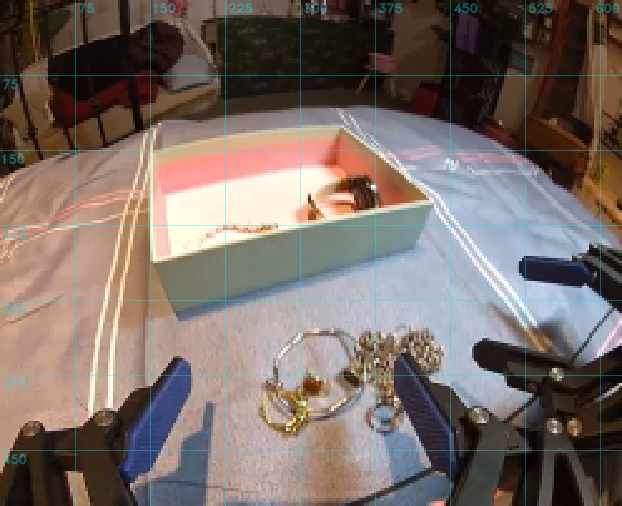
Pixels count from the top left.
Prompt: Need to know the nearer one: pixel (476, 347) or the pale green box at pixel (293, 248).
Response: Pixel (476, 347).

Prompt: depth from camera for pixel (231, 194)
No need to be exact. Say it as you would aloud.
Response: Two hundred seventy-four millimetres.

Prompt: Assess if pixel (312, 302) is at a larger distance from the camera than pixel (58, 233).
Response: No.

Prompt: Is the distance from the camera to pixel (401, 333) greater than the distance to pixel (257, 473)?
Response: Yes.

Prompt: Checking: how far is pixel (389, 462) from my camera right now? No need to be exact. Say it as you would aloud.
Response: One hundred sixteen millimetres.

